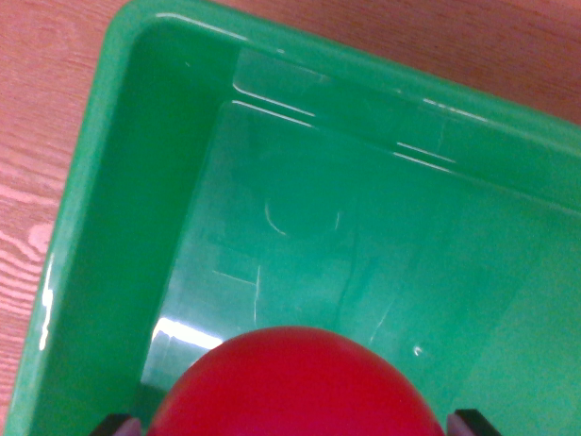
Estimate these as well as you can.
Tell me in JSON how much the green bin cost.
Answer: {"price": null, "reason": "The photo does not show what the green bin cost."}
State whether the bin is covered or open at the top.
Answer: Open at the top
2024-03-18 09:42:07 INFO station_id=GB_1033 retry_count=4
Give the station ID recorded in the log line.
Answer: The station ID in the log line is GB_1033.
Checking: how far is the surface at (228, 263) from the green plastic bin at (105, 178)? Give it in centimeters. Round it.
Answer: ~14 centimeters
Depth-wise, the red round fruit at (295, 391) or the green plastic bin at (105, 178): which comes first?
Answer: The red round fruit
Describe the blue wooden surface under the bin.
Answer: The wooden surface isn't blue; it's reddish-brown with visible grain.
What's the distance from my viewpoint to the surface at (304, 418)? Give it in centimeters. Round it.
Answer: ~11 centimeters
How far from the camera would you say the surface at (519, 61) is? Give it in centimeters. Round it.
Answer: ~35 centimeters
